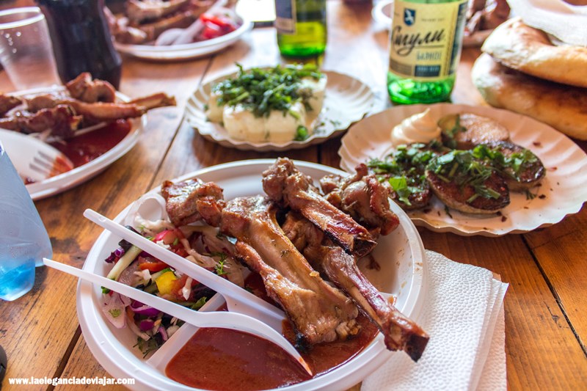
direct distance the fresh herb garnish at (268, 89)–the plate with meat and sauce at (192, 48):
19 cm
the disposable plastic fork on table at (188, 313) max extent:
15 cm
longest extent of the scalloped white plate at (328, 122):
17 cm
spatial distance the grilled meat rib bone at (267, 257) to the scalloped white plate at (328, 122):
19 cm
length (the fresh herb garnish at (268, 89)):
9 cm
